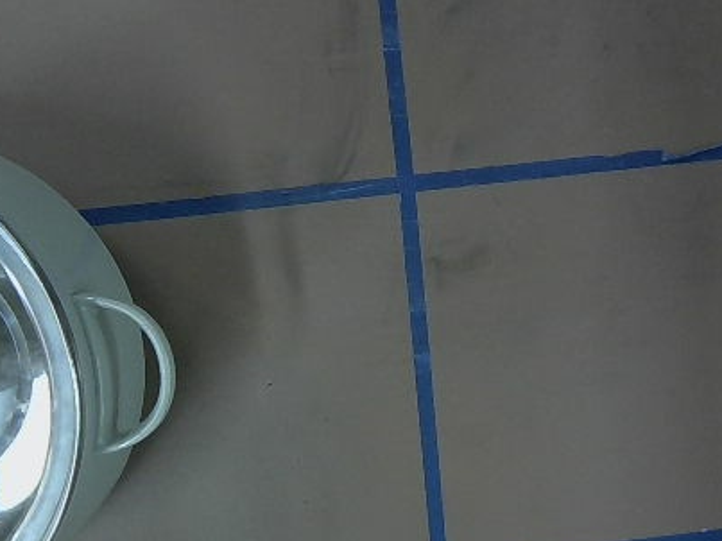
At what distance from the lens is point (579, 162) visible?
0.493 m

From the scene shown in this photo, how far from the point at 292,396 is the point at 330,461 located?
46mm

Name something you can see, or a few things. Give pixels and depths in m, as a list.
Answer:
- pot (103, 416): 0.375 m

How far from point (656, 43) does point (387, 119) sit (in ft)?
0.537

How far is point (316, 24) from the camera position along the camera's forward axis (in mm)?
482

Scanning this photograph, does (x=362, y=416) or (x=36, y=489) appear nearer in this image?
(x=36, y=489)

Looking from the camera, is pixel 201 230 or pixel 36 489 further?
pixel 201 230

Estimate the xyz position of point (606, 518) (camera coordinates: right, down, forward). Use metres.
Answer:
(0.153, 0.155, 0.506)

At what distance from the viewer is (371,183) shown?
488mm

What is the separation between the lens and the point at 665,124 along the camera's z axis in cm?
49.4

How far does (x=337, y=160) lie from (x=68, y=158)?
0.153 metres

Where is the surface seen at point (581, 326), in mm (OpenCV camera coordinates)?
(133, 34, 499)

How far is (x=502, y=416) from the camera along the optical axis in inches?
19.67

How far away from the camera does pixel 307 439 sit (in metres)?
0.495

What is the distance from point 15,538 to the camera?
37.1 cm

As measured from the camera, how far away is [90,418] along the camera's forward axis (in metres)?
0.364

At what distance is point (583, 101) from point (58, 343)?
0.322 meters
